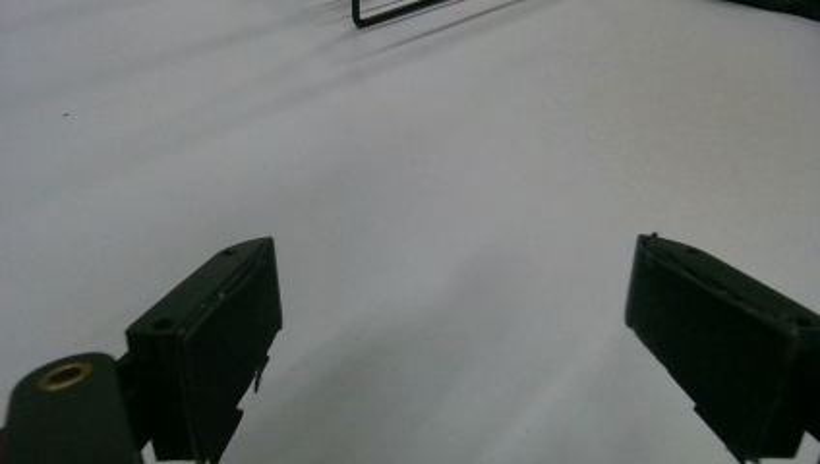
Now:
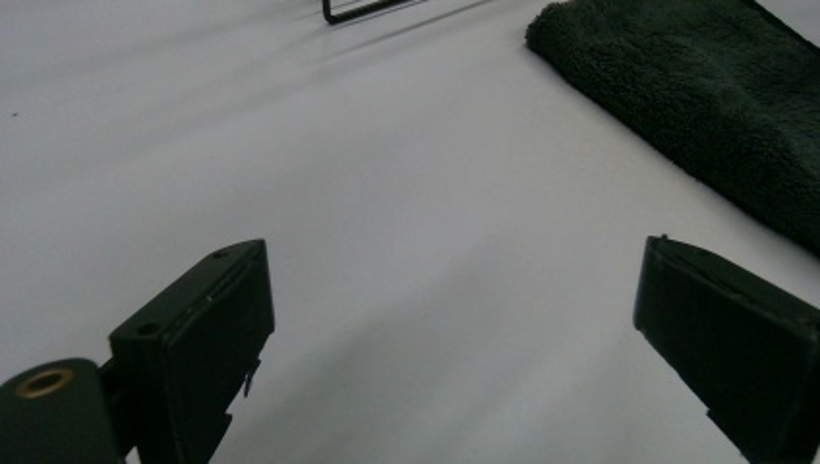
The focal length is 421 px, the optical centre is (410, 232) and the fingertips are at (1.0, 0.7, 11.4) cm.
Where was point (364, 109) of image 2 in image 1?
[395, 108]
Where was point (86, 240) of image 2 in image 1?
[122, 238]
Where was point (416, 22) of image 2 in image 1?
[445, 23]
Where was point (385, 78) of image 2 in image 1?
[415, 77]
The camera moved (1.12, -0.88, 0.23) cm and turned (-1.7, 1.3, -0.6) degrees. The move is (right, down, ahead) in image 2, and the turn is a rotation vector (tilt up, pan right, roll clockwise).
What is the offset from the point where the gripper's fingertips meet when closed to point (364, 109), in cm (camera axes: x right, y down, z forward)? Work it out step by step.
Match in image 1: (395, 108)
Lens distortion: small
With the camera's turn undone = (395, 108) rotated by (1.7, -1.3, 0.6) degrees = (387, 94)
Parallax in x = 387 − 364 = 23 px
Pixels from centre = 387 − 410 = -23 px
Depth = (focal length × move right − pixels from centre × move ahead) ÷ parallax = (421 × 1.12 − (-23) × 0.23) ÷ 23 = (471.52 − (-5.29)) ÷ 23 = 476.81 ÷ 23 = 20.7 cm
Right of the camera = (x − centre x) × depth ÷ focal length = (364 − 410) × 20.7 ÷ 421 = -2.3 cm
Down from the camera = (y − centre y) × depth ÷ focal length = (109 − 232) × 20.7 ÷ 421 = -6.0 cm
Offset = (right, down, depth) − fingertips = (-2.3, -6.0, 20.7) − (1.0, 0.7, 11.4) = (-3.3, -6.7, 9.3) cm
Between the fingers? no
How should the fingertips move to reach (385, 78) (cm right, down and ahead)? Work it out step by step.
Match in image 1: (415, 77)
Lens distortion: small
With the camera's turn undone = (415, 77) rotated by (1.7, -1.3, 0.6) degrees = (407, 63)
Parallax in x = 407 − 385 = 22 px
Pixels from centre = 407 − 410 = -3 px
Depth = (focal length × move right − pixels from centre × move ahead) ÷ parallax = (421 × 1.12 − (-3) × 0.23) ÷ 22 = (471.52 − (-0.69)) ÷ 22 = 472.21 ÷ 22 = 21.5 cm
Right of the camera = (x − centre x) × depth ÷ focal length = (385 − 410) × 21.5 ÷ 421 = -1.3 cm
Down from the camera = (y − centre y) × depth ÷ focal length = (78 − 232) × 21.5 ÷ 421 = -7.9 cm
Offset = (right, down, depth) − fingertips = (-1.3, -7.9, 21.5) − (1.0, 0.7, 11.4) = (-2.3, -8.6, 10.1) cm
Between the fingers? no
